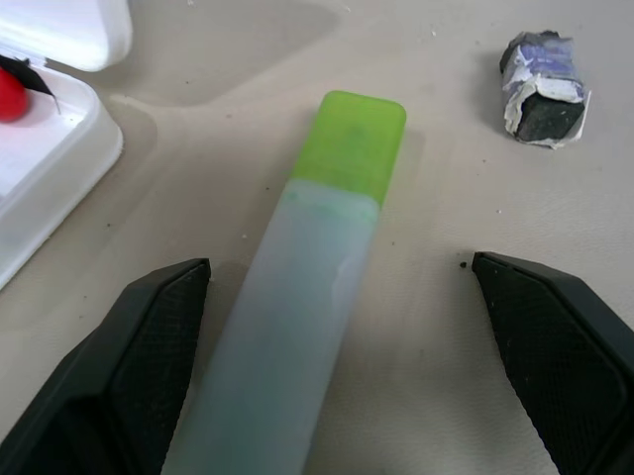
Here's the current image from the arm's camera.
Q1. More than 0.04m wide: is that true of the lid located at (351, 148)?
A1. No

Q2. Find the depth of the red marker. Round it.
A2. About 0.12m

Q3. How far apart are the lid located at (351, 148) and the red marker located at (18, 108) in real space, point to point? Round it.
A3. About 0.11m

